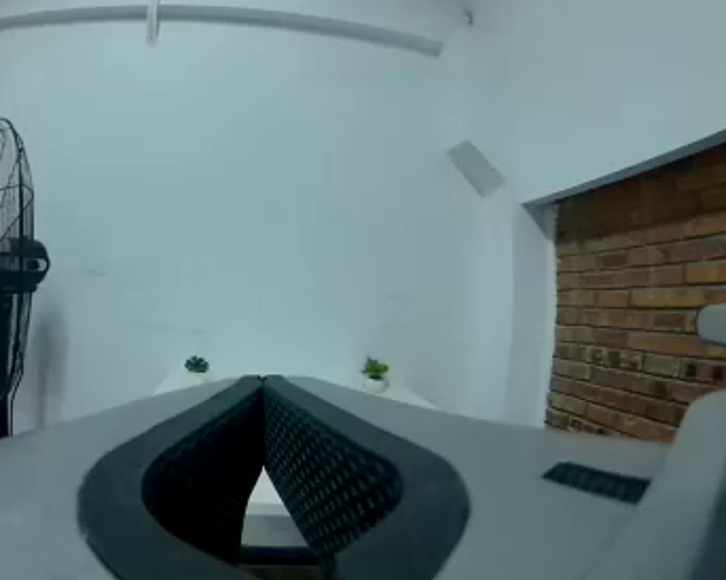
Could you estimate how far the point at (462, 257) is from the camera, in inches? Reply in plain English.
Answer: In this image, the depth of the point at (462, 257) is roughly 48.2 inches.
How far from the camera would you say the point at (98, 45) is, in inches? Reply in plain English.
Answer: The camera is separated from the point at (98, 45) by 27.3 inches.
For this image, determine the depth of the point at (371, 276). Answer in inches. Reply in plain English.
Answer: The camera is separated from the point at (371, 276) by 43.2 inches.
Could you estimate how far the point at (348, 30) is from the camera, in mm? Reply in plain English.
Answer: Along the camera's viewing axis, the point at (348, 30) is 1042 millimeters out.
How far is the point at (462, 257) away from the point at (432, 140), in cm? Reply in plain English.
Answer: The distance of the point at (462, 257) from the point at (432, 140) is about 45.2 centimeters.
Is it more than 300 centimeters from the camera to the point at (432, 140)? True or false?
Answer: false
